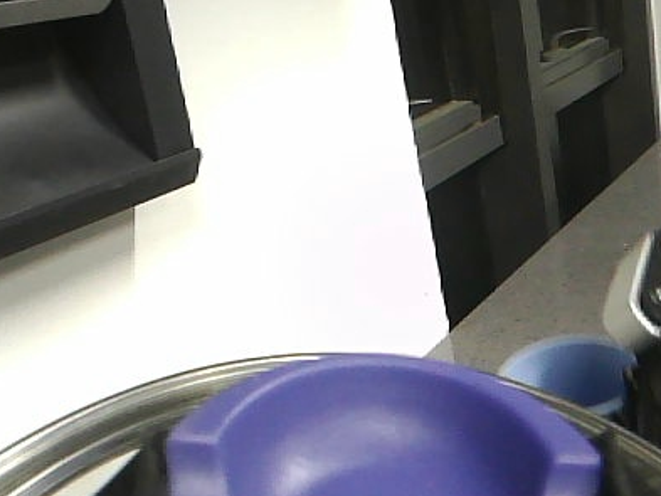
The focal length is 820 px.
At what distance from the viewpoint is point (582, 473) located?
0.310 ft

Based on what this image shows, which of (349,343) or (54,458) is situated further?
(349,343)

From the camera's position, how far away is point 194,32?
655mm

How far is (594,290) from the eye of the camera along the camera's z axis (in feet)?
3.32

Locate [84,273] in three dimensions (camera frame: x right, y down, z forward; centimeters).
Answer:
(-17.0, 1.8, 58.6)

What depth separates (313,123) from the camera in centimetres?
77.8

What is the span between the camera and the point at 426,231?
942 millimetres

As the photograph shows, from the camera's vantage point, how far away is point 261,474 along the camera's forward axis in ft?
0.33

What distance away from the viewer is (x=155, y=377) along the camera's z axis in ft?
2.08

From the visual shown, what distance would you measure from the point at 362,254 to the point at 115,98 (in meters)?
0.36

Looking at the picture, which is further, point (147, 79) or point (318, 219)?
point (318, 219)

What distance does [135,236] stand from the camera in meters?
0.62

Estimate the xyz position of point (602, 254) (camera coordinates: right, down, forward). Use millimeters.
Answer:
(378, 9, 1125)

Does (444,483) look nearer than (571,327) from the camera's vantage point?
Yes

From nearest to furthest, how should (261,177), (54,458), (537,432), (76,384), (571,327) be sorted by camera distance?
(537,432), (54,458), (76,384), (261,177), (571,327)

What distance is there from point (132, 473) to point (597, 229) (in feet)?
4.00

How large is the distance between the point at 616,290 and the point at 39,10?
0.34 m

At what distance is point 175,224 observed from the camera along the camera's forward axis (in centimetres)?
64.8

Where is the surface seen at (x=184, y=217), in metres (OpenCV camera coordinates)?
(-0.114, -0.024, 0.654)

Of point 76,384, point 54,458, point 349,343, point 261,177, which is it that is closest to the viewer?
point 54,458

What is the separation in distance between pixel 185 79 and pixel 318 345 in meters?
0.28

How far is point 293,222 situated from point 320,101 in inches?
4.78
